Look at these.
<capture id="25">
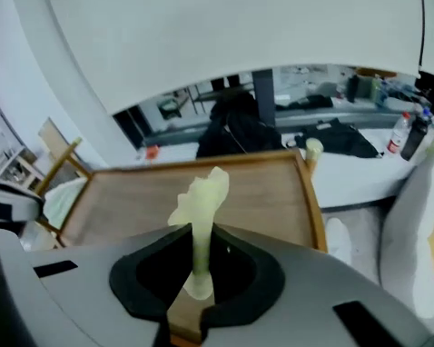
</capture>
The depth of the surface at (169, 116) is 145.6 cm.
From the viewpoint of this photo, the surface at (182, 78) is 46.4 cm away.
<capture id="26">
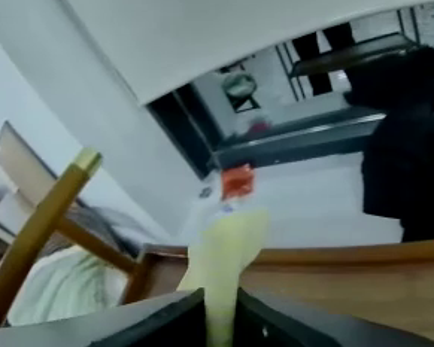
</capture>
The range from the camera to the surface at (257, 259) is 17.9 cm.
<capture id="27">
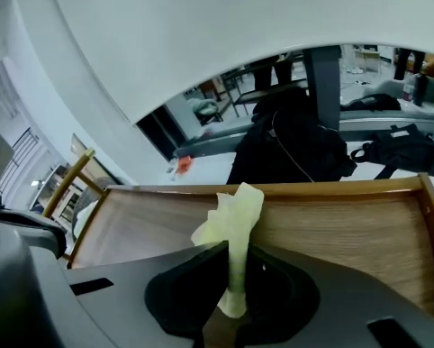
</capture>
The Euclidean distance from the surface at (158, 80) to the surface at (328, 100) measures 57.1 cm.
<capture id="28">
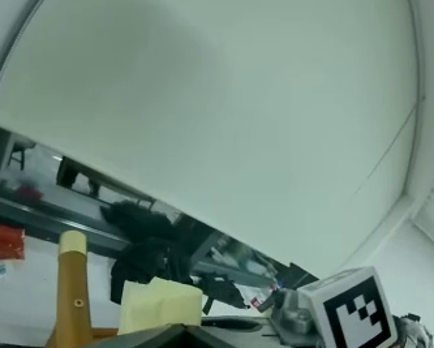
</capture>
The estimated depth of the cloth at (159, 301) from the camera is 14.4 cm.
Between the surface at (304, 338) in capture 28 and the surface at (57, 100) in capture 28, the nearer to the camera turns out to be the surface at (304, 338) in capture 28.
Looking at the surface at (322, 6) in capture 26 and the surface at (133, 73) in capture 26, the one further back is the surface at (133, 73) in capture 26.
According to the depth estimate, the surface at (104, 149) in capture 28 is 44.8 cm from the camera.
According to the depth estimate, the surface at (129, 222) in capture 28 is 85.6 cm from the camera.
